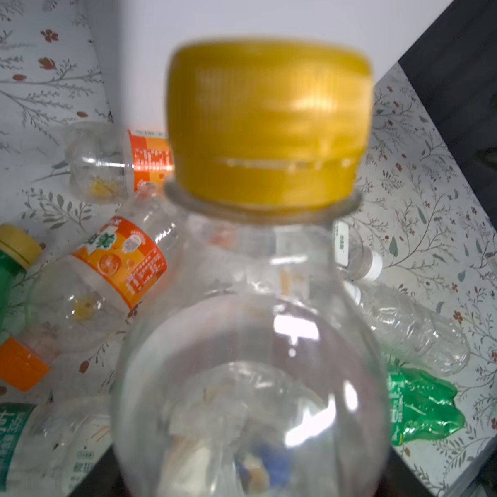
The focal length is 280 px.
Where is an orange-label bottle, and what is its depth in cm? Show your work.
Pixel: (119, 252)
Opposite edges: (105, 278), (146, 234)
Size in the image = sqrt((146 - 105)**2 + (278 - 234)**2) = 60 px
True size ~ 3.9 cm
Depth = focal length * true size / size in the image = 280 * 3.9 / 60 = 18.2 cm
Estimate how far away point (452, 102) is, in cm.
63.4
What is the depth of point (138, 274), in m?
0.198
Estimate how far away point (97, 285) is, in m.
0.182
